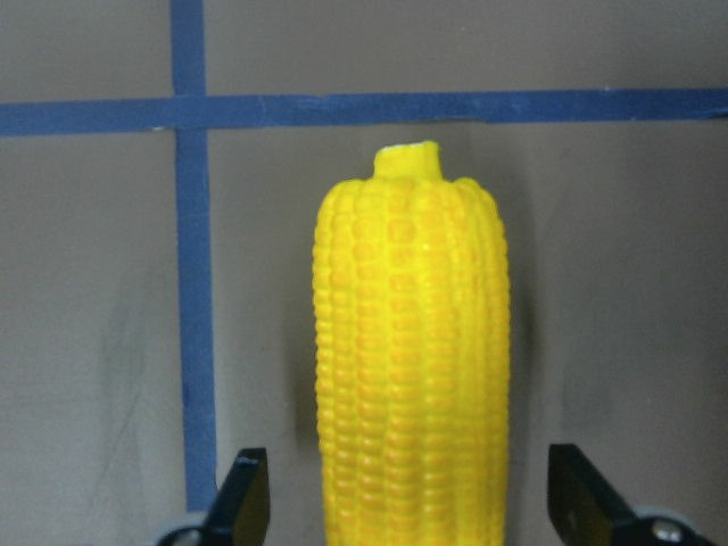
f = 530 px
the surface at [135, 523] z distance from camera	16 centimeters
the surface at [633, 497]–the surface at [413, 287] distance	11 centimeters
the surface at [640, 96] range from camera	17 centimeters
the surface at [378, 429] distance to camera	12 centimeters
